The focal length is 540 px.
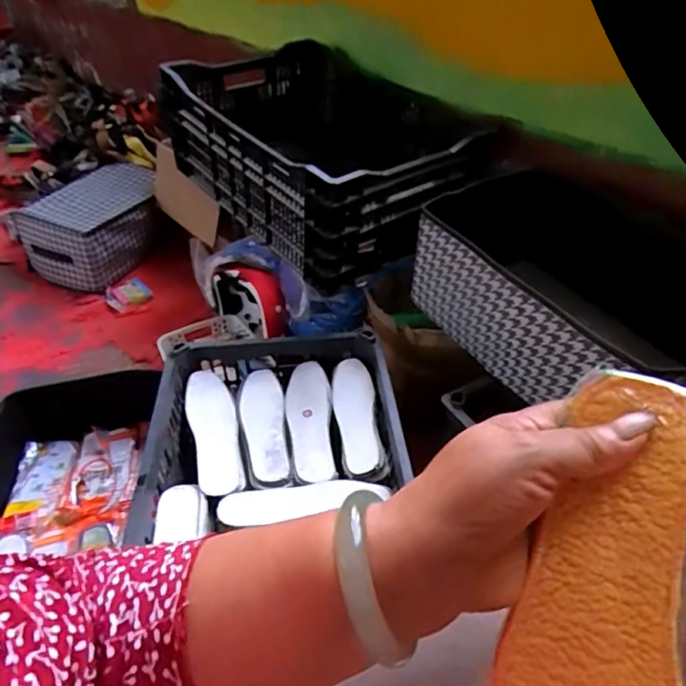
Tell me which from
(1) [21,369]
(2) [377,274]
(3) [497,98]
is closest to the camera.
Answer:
(2) [377,274]

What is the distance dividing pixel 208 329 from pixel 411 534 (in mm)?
1096

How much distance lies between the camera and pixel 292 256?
1.098 m

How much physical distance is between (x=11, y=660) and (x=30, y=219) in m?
1.665

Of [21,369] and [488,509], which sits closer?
[488,509]

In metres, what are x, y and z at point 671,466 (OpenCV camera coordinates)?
(0.138, 0.052, 0.228)

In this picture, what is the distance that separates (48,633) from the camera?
233 millimetres

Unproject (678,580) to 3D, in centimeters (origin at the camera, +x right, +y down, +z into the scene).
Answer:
(13.4, 9.5, 21.7)

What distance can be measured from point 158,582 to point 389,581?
0.388 ft

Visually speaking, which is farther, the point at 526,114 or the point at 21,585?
the point at 526,114

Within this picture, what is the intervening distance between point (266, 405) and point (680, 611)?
0.689 m

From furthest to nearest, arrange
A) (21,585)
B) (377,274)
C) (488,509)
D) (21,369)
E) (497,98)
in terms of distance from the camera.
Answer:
(21,369)
(497,98)
(377,274)
(21,585)
(488,509)

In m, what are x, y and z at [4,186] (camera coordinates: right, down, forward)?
(-1.448, -0.670, 2.318)

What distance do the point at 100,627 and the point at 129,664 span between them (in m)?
0.025

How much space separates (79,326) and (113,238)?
0.265 metres

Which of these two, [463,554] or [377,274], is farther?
[377,274]

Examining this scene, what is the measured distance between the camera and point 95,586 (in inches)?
10.81

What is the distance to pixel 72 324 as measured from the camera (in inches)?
57.98

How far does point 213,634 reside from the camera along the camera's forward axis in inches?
9.59

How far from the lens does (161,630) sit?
25.2 centimetres

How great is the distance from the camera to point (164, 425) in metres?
0.787

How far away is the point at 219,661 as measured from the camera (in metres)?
0.245

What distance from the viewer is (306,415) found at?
0.857m
